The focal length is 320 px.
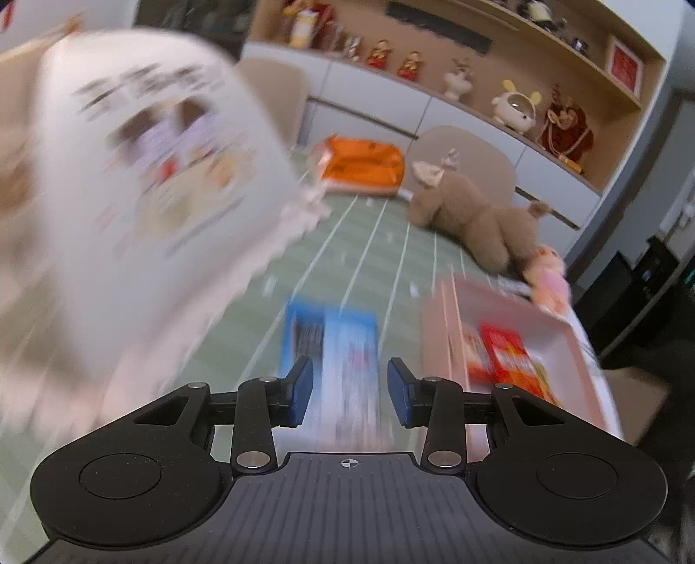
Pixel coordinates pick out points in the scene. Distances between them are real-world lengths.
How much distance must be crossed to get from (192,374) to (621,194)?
3.408 meters

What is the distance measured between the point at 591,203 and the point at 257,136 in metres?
1.409

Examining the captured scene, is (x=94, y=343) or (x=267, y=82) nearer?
(x=94, y=343)

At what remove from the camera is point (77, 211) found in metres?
0.163

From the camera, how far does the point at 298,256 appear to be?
0.384 metres

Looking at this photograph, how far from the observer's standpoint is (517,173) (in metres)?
1.150

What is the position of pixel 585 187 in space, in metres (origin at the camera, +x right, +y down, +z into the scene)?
(1.018, -0.421, 1.074)

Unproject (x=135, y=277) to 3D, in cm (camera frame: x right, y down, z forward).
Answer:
(-16.8, -0.6, 21.6)

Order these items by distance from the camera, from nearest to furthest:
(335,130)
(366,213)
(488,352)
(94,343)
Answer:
(94,343)
(488,352)
(366,213)
(335,130)

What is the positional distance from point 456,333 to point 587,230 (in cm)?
319.8

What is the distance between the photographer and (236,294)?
1.011 ft

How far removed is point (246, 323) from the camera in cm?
28.9

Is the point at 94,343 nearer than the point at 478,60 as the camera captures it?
Yes

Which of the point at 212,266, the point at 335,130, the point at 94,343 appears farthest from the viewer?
the point at 335,130

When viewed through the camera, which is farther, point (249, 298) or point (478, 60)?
point (478, 60)

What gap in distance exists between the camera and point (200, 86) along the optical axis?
267mm

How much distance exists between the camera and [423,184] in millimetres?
527

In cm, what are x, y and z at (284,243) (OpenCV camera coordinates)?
(-7.8, -5.1, 38.9)

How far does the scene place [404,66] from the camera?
1.217 metres

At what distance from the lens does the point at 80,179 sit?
0.530 ft

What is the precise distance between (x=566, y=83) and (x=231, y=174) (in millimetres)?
1605

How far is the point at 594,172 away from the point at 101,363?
67.99 inches
